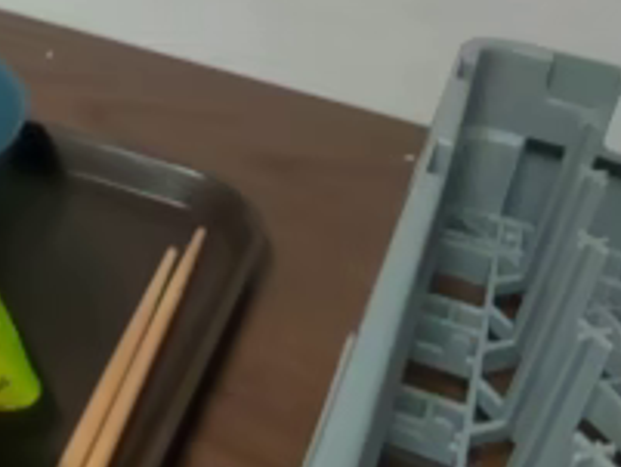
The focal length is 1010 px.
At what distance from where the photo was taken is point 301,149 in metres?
0.553

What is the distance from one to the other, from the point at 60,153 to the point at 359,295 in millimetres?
158

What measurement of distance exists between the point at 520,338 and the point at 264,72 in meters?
0.271

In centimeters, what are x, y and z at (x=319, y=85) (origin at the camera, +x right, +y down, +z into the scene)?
(0.3, -9.1, 62.2)

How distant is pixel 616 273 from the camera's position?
18.30 inches

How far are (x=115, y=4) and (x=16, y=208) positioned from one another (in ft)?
0.759

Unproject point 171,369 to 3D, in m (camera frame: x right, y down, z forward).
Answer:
(-0.051, 0.049, 0.362)

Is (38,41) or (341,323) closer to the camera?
(341,323)

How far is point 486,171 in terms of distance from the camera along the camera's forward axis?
455 mm

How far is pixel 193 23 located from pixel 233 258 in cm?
24.1

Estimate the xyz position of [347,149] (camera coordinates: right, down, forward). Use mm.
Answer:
(18, -46, 564)

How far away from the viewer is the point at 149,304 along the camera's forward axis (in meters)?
0.391

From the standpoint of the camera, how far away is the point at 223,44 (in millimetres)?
623

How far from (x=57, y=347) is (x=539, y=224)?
0.725 ft

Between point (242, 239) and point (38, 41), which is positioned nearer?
point (242, 239)

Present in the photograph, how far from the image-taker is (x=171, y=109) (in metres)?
0.564

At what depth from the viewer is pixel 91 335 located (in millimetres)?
376

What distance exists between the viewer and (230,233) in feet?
1.457

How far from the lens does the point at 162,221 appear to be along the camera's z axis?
45.4cm

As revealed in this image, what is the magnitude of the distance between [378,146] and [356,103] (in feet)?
0.182
